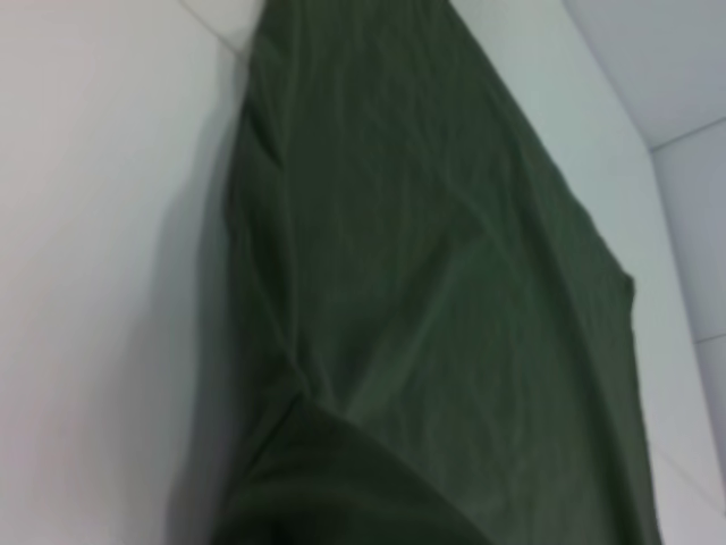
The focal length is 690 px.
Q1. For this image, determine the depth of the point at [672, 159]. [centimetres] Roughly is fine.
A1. about 106 centimetres

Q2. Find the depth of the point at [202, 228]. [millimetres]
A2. about 248 millimetres

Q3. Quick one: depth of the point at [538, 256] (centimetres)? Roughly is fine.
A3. about 51 centimetres

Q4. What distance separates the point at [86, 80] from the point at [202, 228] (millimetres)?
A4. about 61 millimetres

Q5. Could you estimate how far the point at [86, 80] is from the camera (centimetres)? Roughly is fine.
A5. about 23 centimetres

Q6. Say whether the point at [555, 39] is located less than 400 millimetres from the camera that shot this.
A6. no

